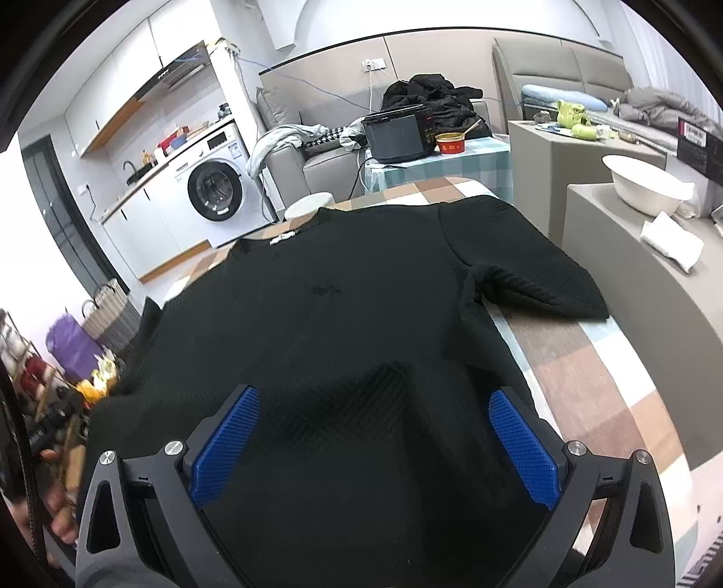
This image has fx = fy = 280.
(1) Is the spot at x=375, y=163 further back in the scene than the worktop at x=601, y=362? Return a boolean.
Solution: true
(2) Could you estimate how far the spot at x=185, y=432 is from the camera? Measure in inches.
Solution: 8.7in
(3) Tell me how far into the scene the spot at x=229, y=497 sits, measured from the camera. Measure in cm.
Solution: 16.8cm
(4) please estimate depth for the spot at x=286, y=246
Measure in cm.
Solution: 47.4cm
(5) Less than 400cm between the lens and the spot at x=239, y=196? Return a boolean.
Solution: true
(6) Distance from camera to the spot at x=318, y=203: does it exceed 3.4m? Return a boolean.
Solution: false
